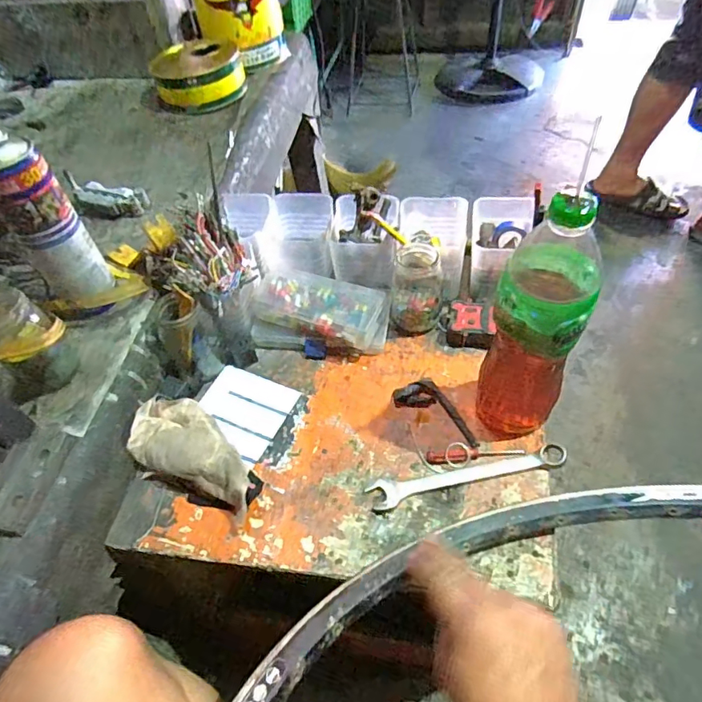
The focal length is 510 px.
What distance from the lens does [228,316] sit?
610mm

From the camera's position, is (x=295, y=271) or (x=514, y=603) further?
(x=295, y=271)

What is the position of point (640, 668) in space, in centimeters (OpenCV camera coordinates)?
(45.9, 50.4, 80.2)

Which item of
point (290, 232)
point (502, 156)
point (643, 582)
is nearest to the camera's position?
point (290, 232)

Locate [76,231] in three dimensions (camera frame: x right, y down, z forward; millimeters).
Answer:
(-296, -128, 546)

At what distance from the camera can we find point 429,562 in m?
0.409

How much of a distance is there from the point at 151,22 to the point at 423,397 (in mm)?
884

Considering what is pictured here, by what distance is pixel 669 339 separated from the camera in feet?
4.033

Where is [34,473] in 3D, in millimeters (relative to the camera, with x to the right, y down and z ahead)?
(-289, 112, 462)

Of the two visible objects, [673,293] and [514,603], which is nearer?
[514,603]

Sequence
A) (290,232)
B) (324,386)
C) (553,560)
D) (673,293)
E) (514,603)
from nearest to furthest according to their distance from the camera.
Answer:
(514,603)
(553,560)
(324,386)
(290,232)
(673,293)

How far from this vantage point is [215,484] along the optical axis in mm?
510

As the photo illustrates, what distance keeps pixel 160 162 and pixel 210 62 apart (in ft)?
0.967

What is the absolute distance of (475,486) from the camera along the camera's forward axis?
20.35 inches

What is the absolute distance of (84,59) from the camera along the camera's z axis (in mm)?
1024

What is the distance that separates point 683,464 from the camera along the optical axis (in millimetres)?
1011

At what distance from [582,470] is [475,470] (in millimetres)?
600

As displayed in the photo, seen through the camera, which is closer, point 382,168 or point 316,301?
point 316,301

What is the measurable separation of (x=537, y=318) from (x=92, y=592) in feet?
1.587

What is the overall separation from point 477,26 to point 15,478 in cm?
232.2

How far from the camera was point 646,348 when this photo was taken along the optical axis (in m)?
1.220

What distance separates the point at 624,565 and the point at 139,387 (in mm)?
863

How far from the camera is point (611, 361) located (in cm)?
118.3
